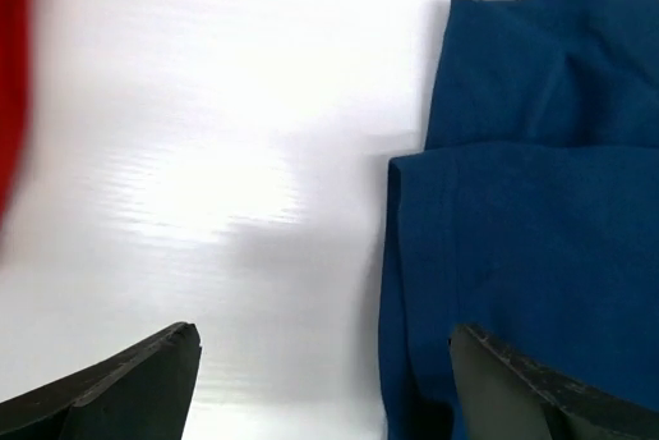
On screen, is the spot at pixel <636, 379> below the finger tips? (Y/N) Y
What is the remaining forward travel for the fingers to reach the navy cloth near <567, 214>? 0.063 m
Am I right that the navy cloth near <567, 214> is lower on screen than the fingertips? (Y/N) N
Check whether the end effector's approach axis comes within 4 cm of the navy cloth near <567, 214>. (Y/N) N
